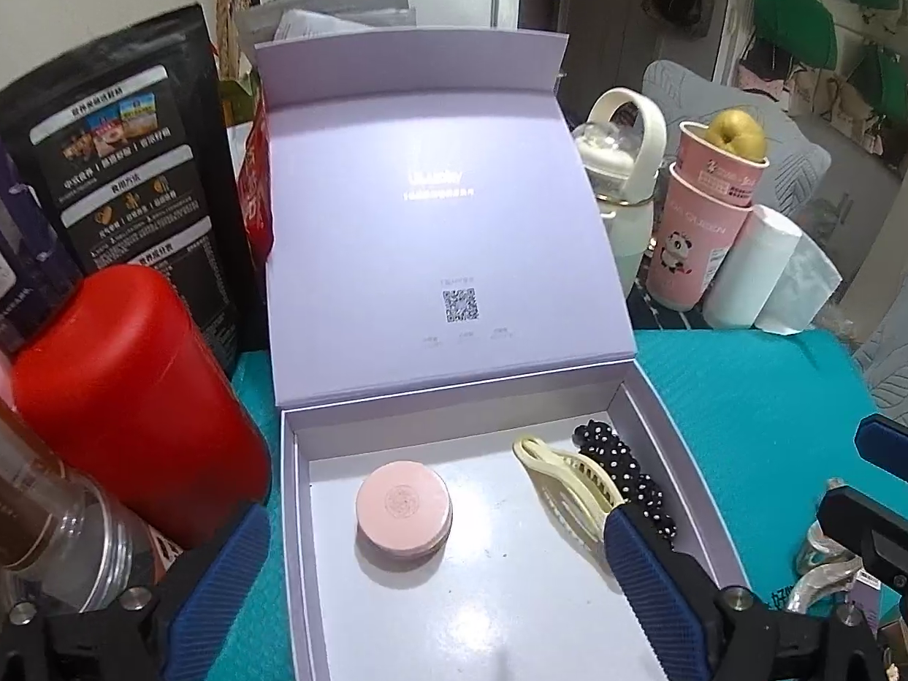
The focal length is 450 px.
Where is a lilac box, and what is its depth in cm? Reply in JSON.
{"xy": [448, 311], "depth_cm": 25.6}
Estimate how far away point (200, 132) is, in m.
0.208
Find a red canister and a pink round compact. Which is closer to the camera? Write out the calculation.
Red canister: at (120, 383), depth ≈ 14.7 cm
Pink round compact: at (404, 503), depth ≈ 22.6 cm
Compare the depths: 14.7 < 22.6
Closer: red canister
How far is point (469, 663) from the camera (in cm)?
20.3
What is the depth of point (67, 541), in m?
0.124
